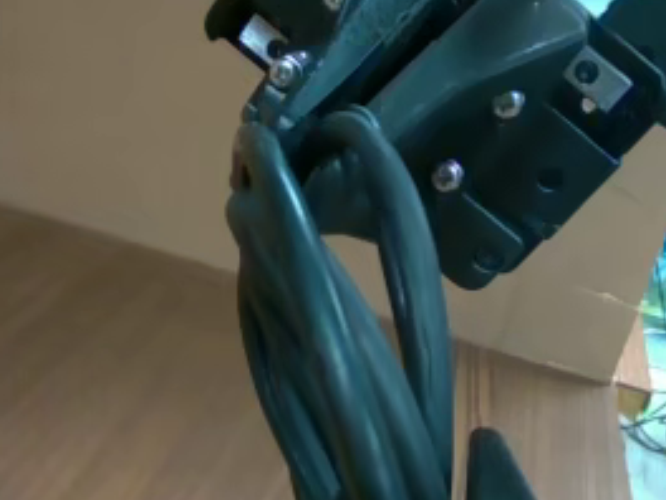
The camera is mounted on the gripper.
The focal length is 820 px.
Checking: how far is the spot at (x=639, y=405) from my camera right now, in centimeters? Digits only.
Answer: 92.8
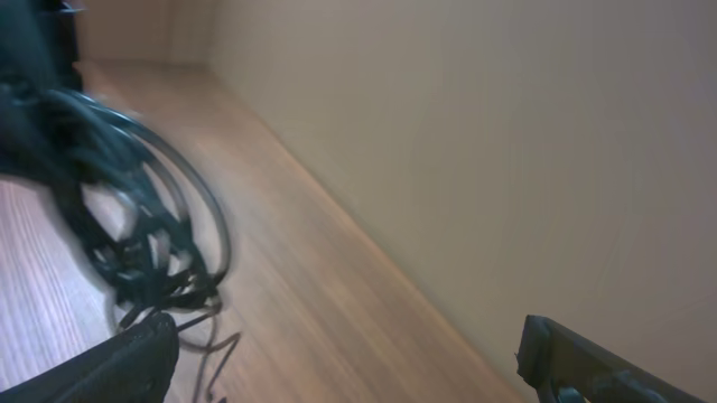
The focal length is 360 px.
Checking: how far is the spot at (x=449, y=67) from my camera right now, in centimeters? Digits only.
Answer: 59.8
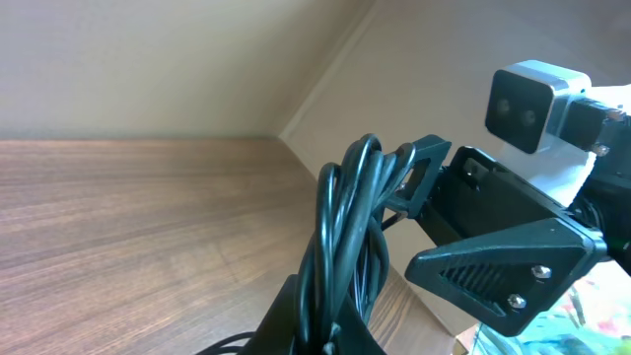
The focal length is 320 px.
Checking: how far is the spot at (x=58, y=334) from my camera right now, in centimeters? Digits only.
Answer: 37.0
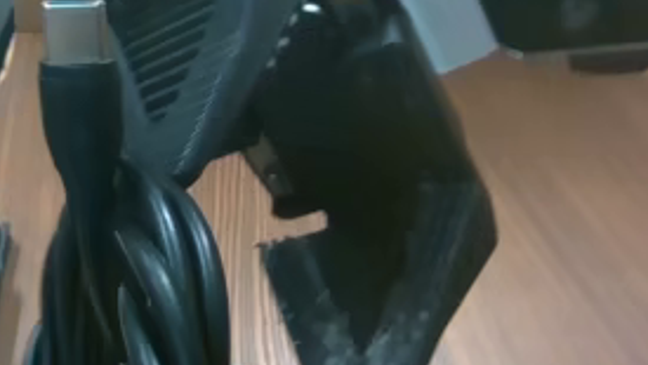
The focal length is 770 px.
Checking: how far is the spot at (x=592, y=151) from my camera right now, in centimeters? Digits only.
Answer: 88.3
